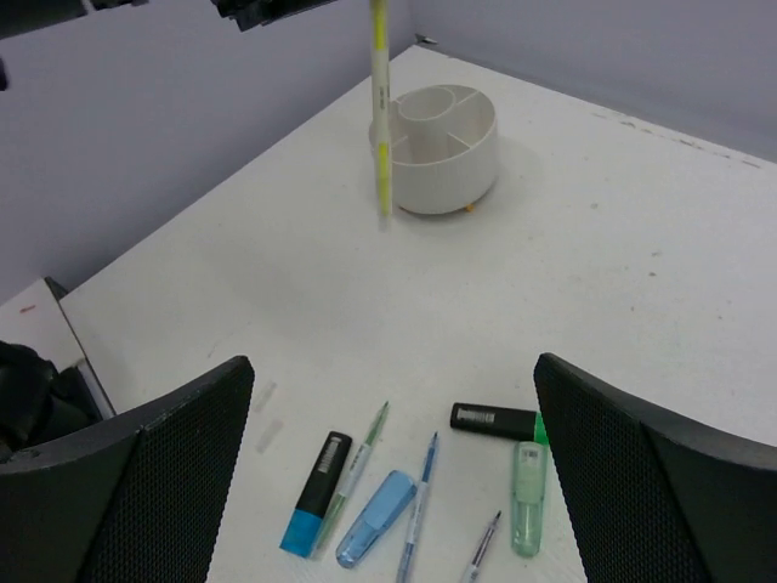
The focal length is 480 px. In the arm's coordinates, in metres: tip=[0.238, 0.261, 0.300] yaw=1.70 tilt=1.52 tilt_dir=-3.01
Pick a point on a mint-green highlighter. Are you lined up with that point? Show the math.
Mint-green highlighter: at (526, 497)
Spot straight below the gripper: (478, 534)
Offset right in the image ≈ 0.040 m
Offset up in the image ≈ 0.023 m
Image right, in the arm's axes = (cos(yaw), sin(yaw)) = (cos(1.70), sin(1.70)) = (-0.129, 0.992)
Image up, in the arm's axes = (-sin(yaw), cos(yaw)) = (-0.992, -0.129)
Move = offset right × image right + offset up × image up = 0.040 × (-0.129, 0.992) + 0.023 × (-0.992, -0.129) = (-0.028, 0.037) m
Goal = tip + move = (0.238, 0.261) + (-0.028, 0.037) = (0.210, 0.298) m
Distance to move = √((-0.028)² + 0.037²) = 0.046 m
Lined up (within 0.02 m)? 0.046 ≥ 0.02, so no
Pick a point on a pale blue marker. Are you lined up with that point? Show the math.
Pale blue marker: at (374, 535)
Spot straight below the gripper: (478, 534)
Offset right in the image ≈ -0.082 m
Offset up in the image ≈ 0.002 m
Image right, in the arm's axes = (cos(yaw), sin(yaw)) = (cos(1.70), sin(1.70)) = (-0.129, 0.992)
Image up, in the arm's axes = (-sin(yaw), cos(yaw)) = (-0.992, -0.129)
Move = offset right × image right + offset up × image up = -0.082 × (-0.129, 0.992) + 0.002 × (-0.992, -0.129) = (0.009, -0.082) m
Goal = tip + move = (0.238, 0.261) + (0.009, -0.082) = (0.247, 0.179) m
Distance to move = √(0.009² + (-0.082)²) = 0.082 m
Lined up (within 0.02 m)? 0.082 ≥ 0.02, so no
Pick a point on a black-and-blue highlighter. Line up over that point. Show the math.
Black-and-blue highlighter: at (318, 480)
Spot straight below the gripper: (478, 534)
Offset right in the image ≈ -0.132 m
Offset up in the image ≈ 0.046 m
Image right, in the arm's axes = (cos(yaw), sin(yaw)) = (cos(1.70), sin(1.70)) = (-0.129, 0.992)
Image up, in the arm's axes = (-sin(yaw), cos(yaw)) = (-0.992, -0.129)
Move = offset right × image right + offset up × image up = -0.132 × (-0.129, 0.992) + 0.046 × (-0.992, -0.129) = (-0.029, -0.137) m
Goal = tip + move = (0.238, 0.261) + (-0.029, -0.137) = (0.209, 0.124) m
Distance to move = √((-0.029)² + (-0.137)²) = 0.140 m
Already lined up (within 0.02 m)? 0.140 ≥ 0.02, so no
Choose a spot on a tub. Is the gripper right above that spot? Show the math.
Tub: at (436, 146)
Spot straight below the gripper: (478, 534)
Offset right in the image ≈ 0.001 m
Offset up in the image ≈ 0.377 m
Image right, in the arm's axes = (cos(yaw), sin(yaw)) = (cos(1.70), sin(1.70)) = (-0.129, 0.992)
Image up, in the arm's axes = (-sin(yaw), cos(yaw)) = (-0.992, -0.129)
Move = offset right × image right + offset up × image up = 0.001 × (-0.129, 0.992) + 0.377 × (-0.992, -0.129) = (-0.374, -0.048) m
Goal = tip + move = (0.238, 0.261) + (-0.374, -0.048) = (-0.136, 0.213) m
Distance to move = √((-0.374)² + (-0.048)²) = 0.377 m
Lined up (within 0.02 m)? 0.377 ≥ 0.02, so no
